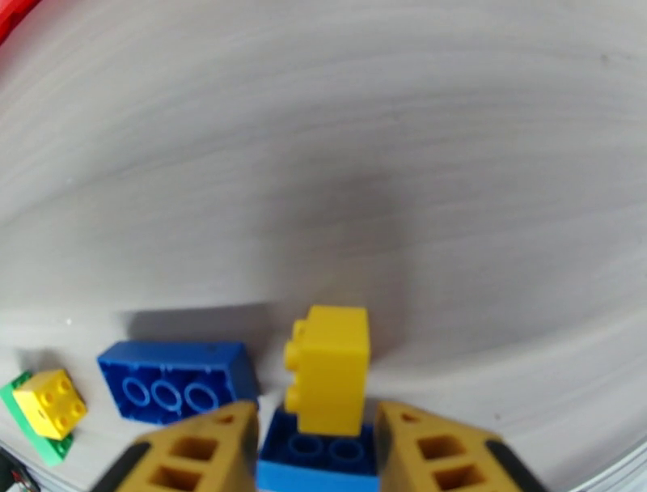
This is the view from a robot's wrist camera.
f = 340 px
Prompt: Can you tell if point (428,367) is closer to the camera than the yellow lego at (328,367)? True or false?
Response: false

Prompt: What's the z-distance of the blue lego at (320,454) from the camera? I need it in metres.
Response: 0.104 m

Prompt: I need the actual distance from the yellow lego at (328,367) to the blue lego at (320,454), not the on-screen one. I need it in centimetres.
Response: 4.5 cm

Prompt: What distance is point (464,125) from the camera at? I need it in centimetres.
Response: 9.9 cm

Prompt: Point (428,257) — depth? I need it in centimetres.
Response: 10.9 cm

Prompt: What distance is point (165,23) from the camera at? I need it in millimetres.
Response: 100 mm

